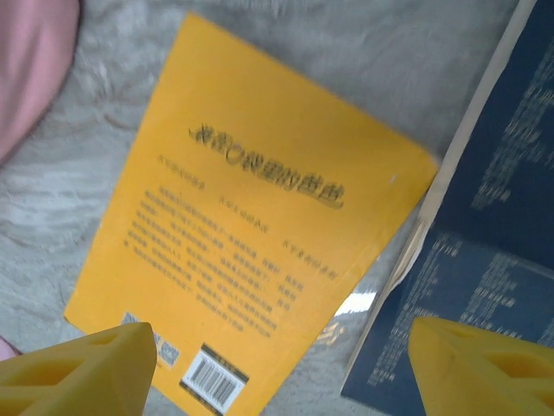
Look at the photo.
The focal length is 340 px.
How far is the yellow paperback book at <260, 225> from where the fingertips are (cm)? 8.7 cm
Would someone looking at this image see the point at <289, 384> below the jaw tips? yes
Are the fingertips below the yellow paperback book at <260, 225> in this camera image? yes
